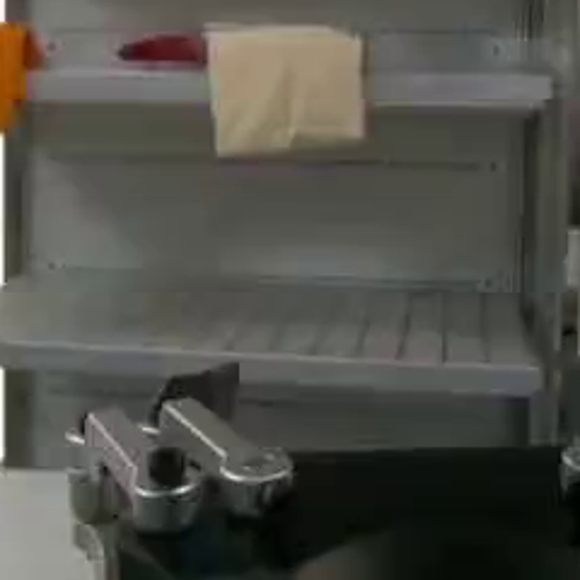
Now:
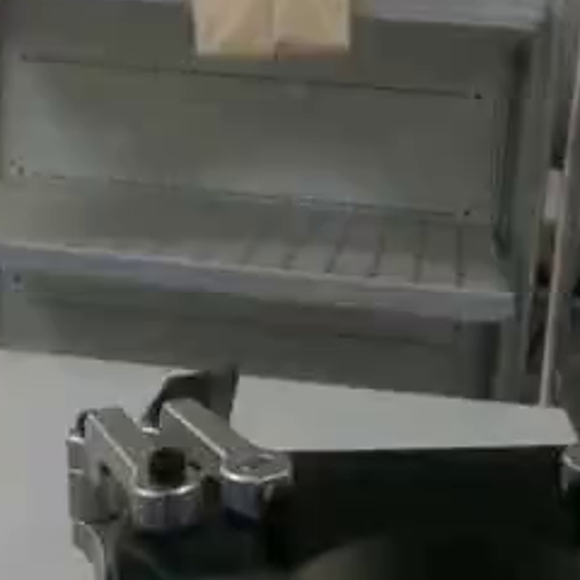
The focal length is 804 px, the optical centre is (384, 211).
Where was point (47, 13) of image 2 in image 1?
[71, 114]
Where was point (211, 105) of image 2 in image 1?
[233, 192]
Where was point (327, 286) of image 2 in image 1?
[356, 370]
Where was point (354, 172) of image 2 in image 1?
[375, 250]
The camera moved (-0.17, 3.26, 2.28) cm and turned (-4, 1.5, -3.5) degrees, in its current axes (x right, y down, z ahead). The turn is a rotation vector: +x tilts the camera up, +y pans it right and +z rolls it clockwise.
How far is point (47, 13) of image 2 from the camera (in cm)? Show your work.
Same point in image 1: (71, 114)
Lens distortion: small
With the camera's turn undone = (71, 114) rotated by (4, -1.5, 3.5) degrees = (51, 35)
Disparity in y = 35 - 13 = 22 px
Pixels from centre = 35 - 211 = -176 px
Depth = (focal length * move down - pixels from centre * move ahead) / disparity = (804 * 3.26 - (-176) * 2.28) / 22 = (2621.04 - (-401.28)) / 22 = 3022.32 / 22 = 137.4 cm
